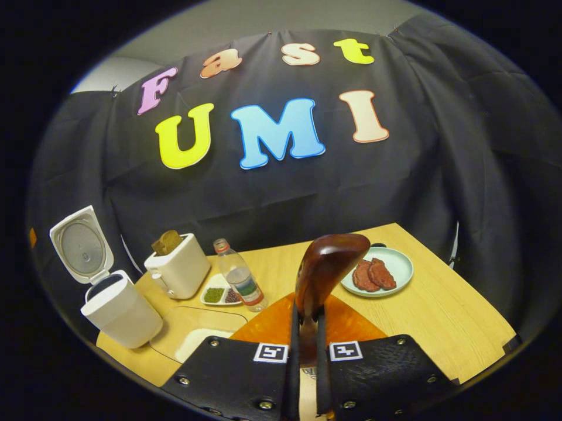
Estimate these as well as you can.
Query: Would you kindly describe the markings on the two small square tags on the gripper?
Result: They have blocky black-and-white patterns, like fiducial markers.
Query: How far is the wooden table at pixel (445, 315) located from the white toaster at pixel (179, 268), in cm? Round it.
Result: about 71 cm
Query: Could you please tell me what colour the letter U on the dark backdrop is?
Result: The letter U is yellow.
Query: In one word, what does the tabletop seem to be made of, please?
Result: Wood
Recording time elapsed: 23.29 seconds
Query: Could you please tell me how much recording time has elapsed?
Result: The elapsed recording time is 23.29 seconds.
